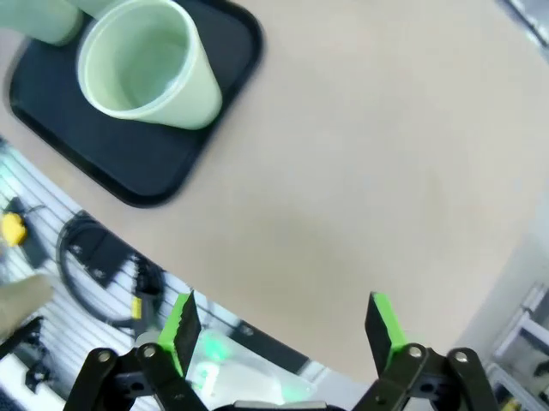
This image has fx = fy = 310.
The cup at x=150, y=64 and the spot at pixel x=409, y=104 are 11.5 in apart.
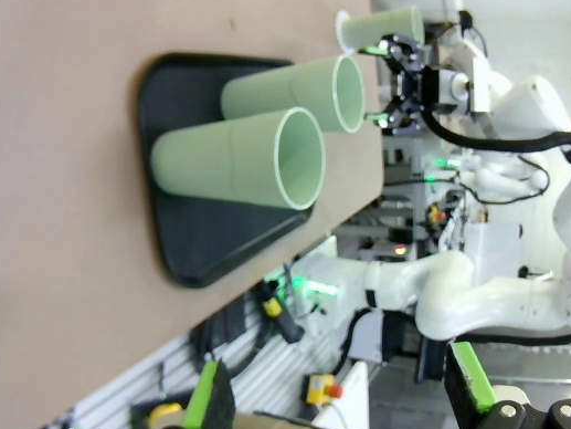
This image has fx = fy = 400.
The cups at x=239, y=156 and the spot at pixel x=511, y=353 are 181.0 in apart.
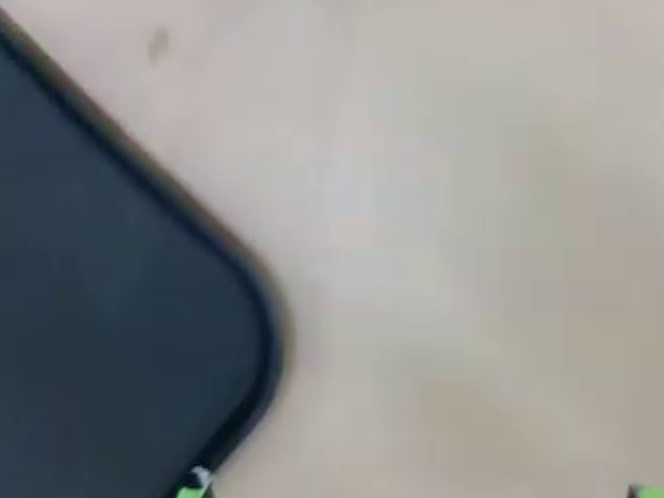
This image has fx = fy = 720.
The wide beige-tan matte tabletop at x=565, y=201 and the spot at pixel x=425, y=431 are 4.8 in apart.
